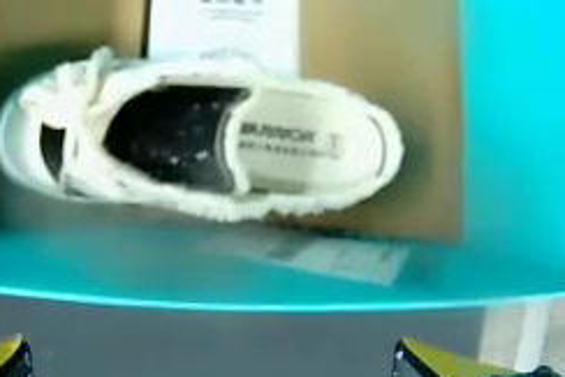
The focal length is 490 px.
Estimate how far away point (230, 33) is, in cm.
34.7
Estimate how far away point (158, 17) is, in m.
0.35
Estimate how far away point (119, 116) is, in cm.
27.9
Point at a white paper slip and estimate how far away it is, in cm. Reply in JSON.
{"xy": [207, 5], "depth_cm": 34.6}
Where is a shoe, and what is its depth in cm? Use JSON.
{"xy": [218, 137], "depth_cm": 25.4}
